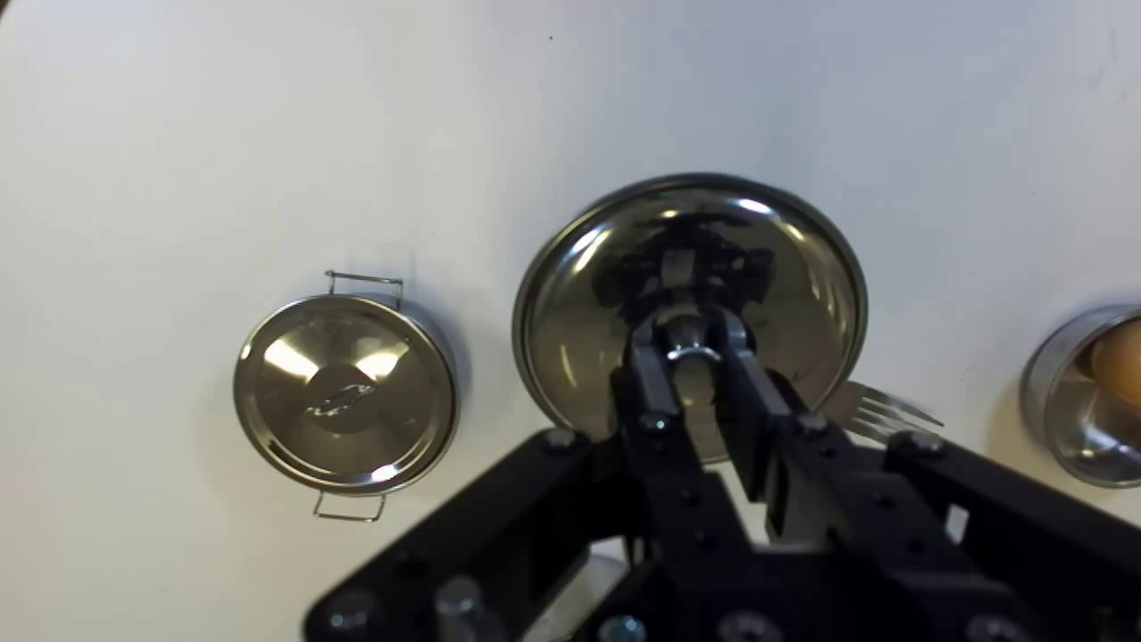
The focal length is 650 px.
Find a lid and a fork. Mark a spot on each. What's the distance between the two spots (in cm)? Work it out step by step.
Lid: pixel (710, 234), depth ≈ 18.6 cm
Fork: pixel (869, 413), depth ≈ 35.0 cm
Difference in the image plane ≈ 14.0 cm
Depth difference = 35.0 - 18.6 = 16.4 cm
Total distance = sqrt(difference in the image plane^2 + depth difference^2) = sqrt(14.0^2 + 16.4^2) = 21.6 cm
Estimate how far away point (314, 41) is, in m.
0.302
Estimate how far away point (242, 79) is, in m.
0.306
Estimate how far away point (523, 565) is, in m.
0.100
